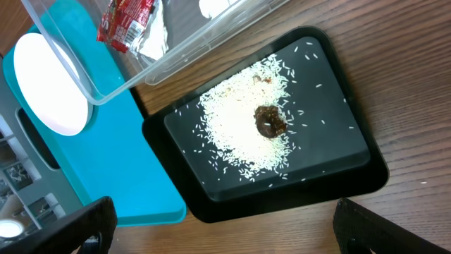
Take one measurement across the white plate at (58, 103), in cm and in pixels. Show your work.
Actual size ~ 18.6 cm
Opposite edges: (17, 44), (79, 132)
Size in the image = sqrt((79 - 17)**2 + (132 - 44)**2) = 108 px
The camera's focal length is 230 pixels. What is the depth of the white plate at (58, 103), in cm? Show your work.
Depth = focal length * actual size / size in the image = 230 * 18.6 / 108 = 39.6 cm
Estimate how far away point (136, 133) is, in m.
0.400
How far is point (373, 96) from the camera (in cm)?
24.2
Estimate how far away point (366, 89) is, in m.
0.242
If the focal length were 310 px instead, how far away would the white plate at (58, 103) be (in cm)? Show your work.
Depth = focal length * actual size / size in the image = 310 * 18.6 / 108 = 53.4 cm
